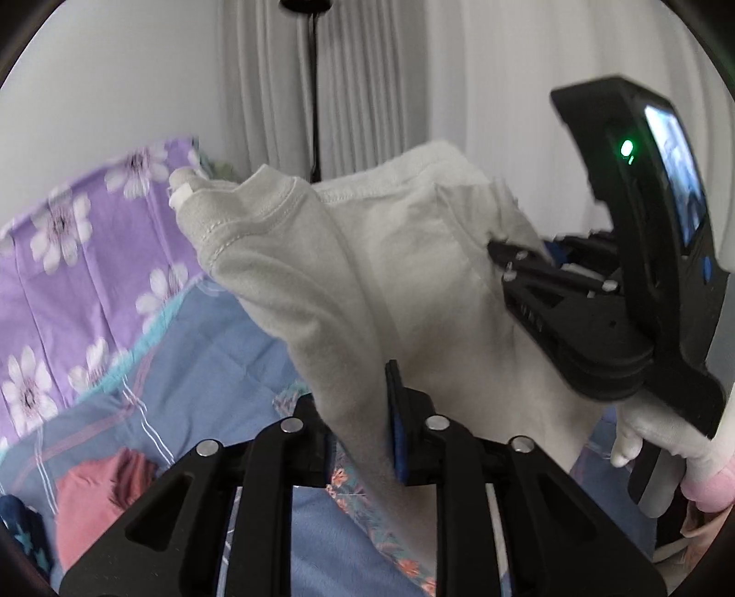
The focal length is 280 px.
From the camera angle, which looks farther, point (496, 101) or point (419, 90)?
point (419, 90)

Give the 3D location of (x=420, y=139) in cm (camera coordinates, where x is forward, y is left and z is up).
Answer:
(63.9, -14.3, 41.0)

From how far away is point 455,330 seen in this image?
0.164 meters

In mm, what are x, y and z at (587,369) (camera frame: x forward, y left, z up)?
(69, -73, -23)

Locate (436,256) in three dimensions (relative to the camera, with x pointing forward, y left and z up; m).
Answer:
(0.176, -0.046, 0.027)

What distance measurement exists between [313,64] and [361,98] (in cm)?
24.1

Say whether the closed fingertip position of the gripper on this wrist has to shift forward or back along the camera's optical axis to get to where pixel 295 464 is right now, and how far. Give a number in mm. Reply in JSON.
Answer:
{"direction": "back", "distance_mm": 64}

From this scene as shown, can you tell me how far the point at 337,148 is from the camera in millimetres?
766

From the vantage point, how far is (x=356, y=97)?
0.632 metres

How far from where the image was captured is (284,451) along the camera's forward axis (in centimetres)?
6.7

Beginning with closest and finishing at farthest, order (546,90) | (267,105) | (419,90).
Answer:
1. (546,90)
2. (419,90)
3. (267,105)

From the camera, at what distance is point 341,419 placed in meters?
0.086

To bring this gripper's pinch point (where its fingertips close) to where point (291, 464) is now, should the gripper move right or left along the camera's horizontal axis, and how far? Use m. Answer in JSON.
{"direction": "left", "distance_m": 0.020}

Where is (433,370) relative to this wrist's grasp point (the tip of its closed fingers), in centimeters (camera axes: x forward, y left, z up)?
(2.4, -3.9, -0.6)

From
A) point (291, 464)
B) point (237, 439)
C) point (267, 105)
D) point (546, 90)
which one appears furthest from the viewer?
point (267, 105)

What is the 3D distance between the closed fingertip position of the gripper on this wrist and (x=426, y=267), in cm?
7.8

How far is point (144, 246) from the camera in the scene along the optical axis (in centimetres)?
63.0

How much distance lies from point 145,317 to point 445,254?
782 millimetres

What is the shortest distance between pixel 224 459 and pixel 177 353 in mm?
448

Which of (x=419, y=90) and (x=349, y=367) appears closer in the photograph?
(x=349, y=367)

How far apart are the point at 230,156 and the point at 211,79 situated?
404 millimetres

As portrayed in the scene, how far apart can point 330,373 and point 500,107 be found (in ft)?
2.257

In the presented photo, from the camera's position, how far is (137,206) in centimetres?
61.2

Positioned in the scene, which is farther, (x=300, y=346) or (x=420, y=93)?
(x=420, y=93)

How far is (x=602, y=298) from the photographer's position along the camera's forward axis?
0.270ft

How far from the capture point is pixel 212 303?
0.464m

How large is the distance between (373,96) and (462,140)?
26.0 centimetres
